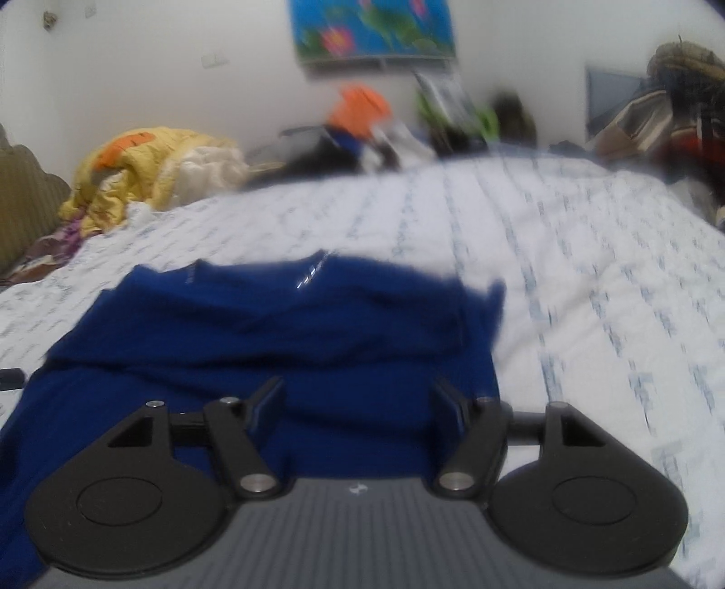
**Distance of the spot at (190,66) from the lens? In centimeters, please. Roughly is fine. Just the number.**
157

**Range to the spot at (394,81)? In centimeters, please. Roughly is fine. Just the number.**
204

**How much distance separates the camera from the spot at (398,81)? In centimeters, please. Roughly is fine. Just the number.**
204

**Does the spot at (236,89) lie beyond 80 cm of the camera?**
yes

